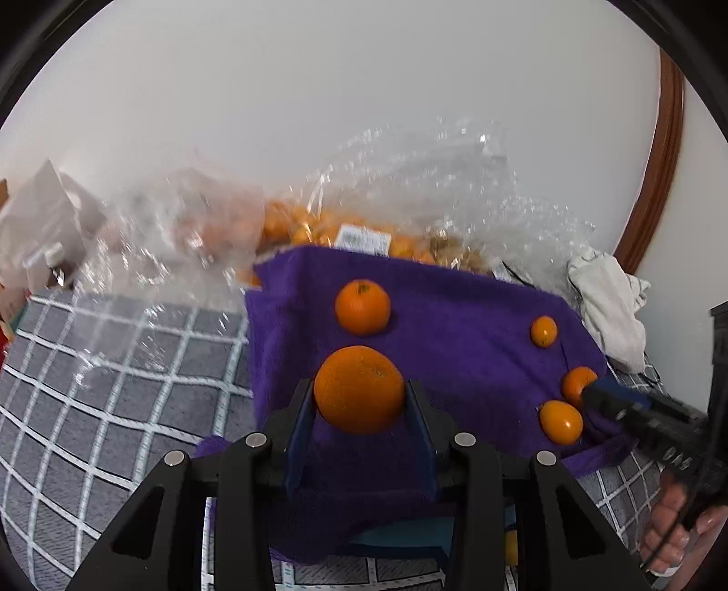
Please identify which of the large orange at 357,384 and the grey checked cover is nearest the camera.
the large orange
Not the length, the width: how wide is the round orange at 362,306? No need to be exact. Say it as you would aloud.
four centimetres
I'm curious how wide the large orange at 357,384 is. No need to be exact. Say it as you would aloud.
four centimetres
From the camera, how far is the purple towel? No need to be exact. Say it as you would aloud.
twenty-four centimetres
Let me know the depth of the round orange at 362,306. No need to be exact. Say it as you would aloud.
twenty centimetres
